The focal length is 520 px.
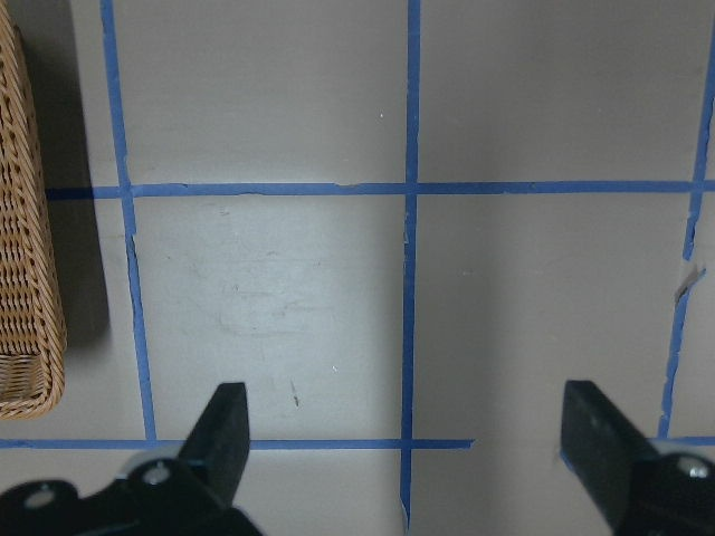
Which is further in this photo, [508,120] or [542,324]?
[542,324]

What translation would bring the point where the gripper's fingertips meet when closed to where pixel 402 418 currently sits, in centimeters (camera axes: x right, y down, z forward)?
(2.2, 10.3, 32.8)

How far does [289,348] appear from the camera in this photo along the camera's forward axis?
0.47 m

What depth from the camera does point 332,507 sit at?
51.0 centimetres

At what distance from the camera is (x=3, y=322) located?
1.455 feet

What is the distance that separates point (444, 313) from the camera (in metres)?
0.46

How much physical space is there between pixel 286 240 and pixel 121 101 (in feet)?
0.57

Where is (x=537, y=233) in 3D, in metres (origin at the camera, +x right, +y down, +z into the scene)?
(0.146, -0.028, 0.447)

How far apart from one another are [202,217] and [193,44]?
138 millimetres

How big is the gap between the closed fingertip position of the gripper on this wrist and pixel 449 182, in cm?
30.5

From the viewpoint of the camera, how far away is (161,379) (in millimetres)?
480

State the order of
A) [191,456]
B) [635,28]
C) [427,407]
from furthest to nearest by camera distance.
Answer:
[427,407] → [635,28] → [191,456]

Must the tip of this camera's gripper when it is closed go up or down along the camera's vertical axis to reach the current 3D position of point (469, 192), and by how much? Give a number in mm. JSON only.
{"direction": "up", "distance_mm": 100}

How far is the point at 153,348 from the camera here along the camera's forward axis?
1.554 ft

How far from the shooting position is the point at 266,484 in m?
0.50

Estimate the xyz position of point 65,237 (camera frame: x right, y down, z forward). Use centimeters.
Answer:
(-26.0, -2.5, 45.0)

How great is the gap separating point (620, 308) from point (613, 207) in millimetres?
91

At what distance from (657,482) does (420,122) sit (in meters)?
0.37

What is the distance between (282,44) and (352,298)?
8.56 inches

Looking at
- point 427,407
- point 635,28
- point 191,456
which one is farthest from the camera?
point 427,407

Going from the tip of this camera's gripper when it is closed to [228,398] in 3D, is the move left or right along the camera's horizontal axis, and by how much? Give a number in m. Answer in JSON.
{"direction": "left", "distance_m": 0.046}

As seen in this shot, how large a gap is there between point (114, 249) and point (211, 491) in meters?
0.40

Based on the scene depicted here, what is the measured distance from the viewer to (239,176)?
43.8cm

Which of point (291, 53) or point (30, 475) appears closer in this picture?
point (291, 53)

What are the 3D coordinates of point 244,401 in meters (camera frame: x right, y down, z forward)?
(-0.033, 0.036, 0.140)

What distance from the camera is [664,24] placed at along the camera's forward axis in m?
0.41

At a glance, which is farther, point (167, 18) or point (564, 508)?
point (564, 508)
